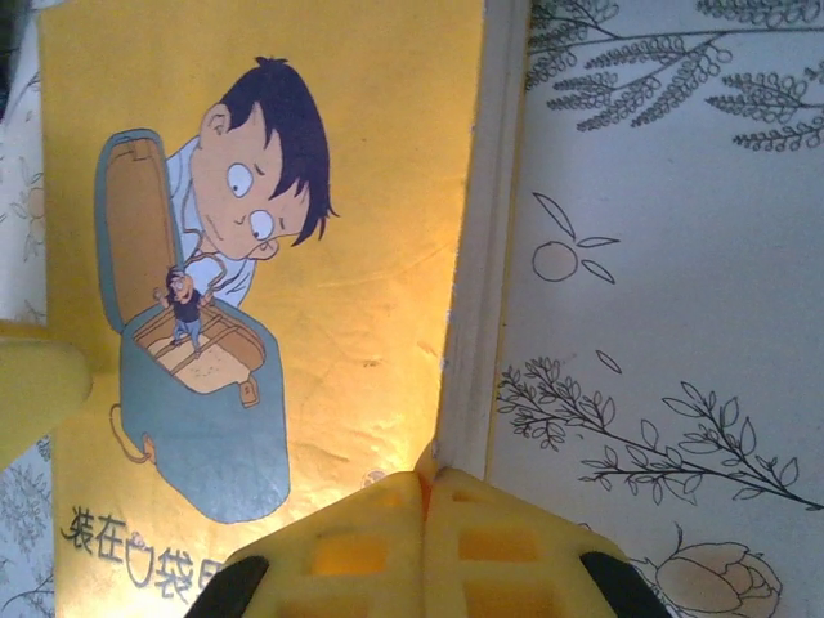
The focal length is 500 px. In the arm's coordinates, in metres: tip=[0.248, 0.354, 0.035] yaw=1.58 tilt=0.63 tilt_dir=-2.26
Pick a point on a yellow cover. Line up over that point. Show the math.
Yellow cover: pixel (304, 398)
Going straight down, the gripper lands at: (435, 489)
Offset right in the picture ≈ -0.031 m
Offset up in the picture ≈ 0.016 m
Picture right, in the arm's axes = (cos(yaw), sin(yaw)) = (cos(1.58), sin(1.58)) = (-0.009, 1.000)
Picture up, in the arm's axes = (-sin(yaw), cos(yaw)) = (-1.000, -0.009)
Move = offset right × picture right + offset up × picture up = -0.031 × (-0.009, 1.000) + 0.016 × (-1.000, -0.009) = (-0.016, -0.031) m
Target = tip + move = (0.248, 0.354) + (-0.016, -0.031) = (0.232, 0.323) m
Distance to move = √((-0.016)² + (-0.031)²) = 0.035 m
Lined up already (within 0.02 m)? 0.035 ≥ 0.02, so no
